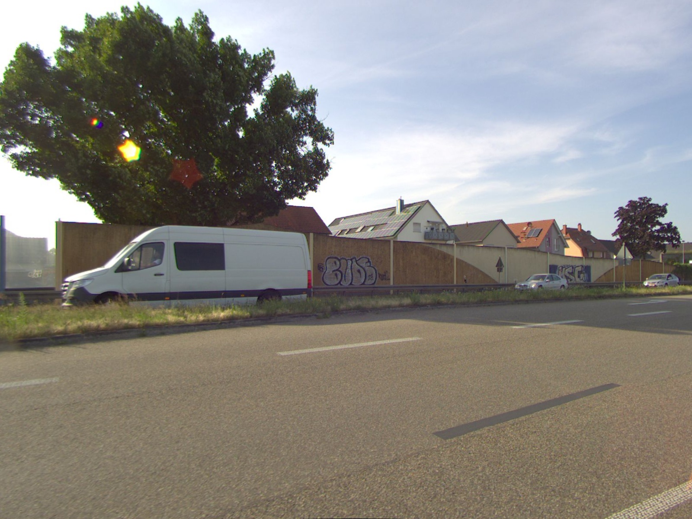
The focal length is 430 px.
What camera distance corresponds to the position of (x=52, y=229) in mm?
18369

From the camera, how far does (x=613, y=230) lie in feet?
198

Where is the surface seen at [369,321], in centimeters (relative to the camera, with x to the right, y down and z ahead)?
(57, 141, 1007)

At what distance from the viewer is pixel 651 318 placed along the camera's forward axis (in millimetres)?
11598

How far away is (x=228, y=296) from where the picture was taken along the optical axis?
12.7 meters

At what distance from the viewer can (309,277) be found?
14151 millimetres

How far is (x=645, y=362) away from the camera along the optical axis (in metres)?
6.40

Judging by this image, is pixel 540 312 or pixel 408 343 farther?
pixel 540 312

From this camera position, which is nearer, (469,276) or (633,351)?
(633,351)

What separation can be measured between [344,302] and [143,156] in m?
13.8

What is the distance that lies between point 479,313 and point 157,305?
8378 mm

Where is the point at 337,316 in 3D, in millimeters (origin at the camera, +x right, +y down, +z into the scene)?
(-199, 1389, 10834)

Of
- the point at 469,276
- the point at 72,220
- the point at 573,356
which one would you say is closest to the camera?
the point at 573,356

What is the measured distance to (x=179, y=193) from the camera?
22.2 m

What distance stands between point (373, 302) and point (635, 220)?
62.4m

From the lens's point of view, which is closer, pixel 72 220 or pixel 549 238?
pixel 72 220

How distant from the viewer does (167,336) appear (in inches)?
305

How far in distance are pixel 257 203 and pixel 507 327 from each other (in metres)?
19.1

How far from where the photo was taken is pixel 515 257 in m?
35.6

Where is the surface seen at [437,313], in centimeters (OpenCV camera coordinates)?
(253, 143, 1168)

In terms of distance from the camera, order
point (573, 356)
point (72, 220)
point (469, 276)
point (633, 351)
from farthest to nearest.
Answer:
point (469, 276), point (72, 220), point (633, 351), point (573, 356)

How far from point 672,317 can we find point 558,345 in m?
7.00

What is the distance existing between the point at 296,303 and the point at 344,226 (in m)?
59.3
